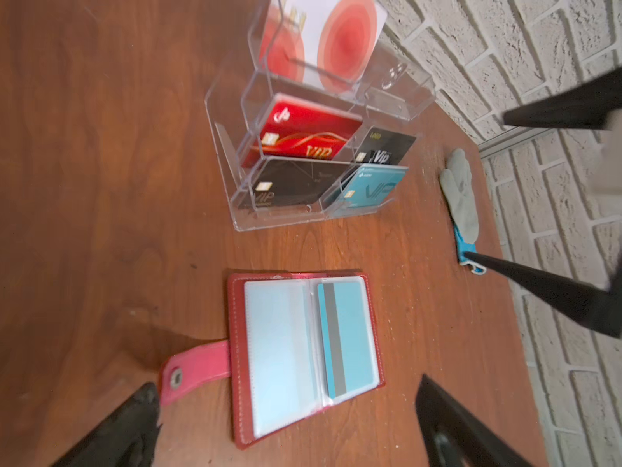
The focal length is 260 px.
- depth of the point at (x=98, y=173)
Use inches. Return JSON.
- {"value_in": 5.7}
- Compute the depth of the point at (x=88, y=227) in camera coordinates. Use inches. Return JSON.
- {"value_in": 5.4}
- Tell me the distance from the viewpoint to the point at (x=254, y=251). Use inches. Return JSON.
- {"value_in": 8.0}
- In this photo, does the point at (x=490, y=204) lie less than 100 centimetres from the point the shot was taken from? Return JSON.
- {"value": true}
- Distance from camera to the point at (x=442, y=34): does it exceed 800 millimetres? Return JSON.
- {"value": false}
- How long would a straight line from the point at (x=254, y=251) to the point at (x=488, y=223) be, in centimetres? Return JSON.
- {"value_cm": 63.6}
